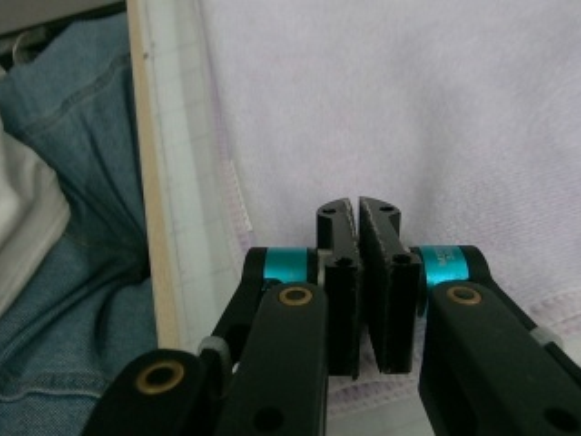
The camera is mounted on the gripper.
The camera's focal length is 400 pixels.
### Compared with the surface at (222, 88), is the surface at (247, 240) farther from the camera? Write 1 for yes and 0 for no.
0

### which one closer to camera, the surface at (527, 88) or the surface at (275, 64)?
the surface at (527, 88)

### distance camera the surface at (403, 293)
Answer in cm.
7.9cm

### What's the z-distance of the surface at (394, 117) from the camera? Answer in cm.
14.8cm

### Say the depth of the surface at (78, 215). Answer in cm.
29.7cm

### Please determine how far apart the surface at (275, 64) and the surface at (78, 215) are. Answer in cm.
20.6cm

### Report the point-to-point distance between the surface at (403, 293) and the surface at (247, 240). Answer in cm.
6.7cm

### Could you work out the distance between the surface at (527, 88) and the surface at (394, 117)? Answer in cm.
5.0cm

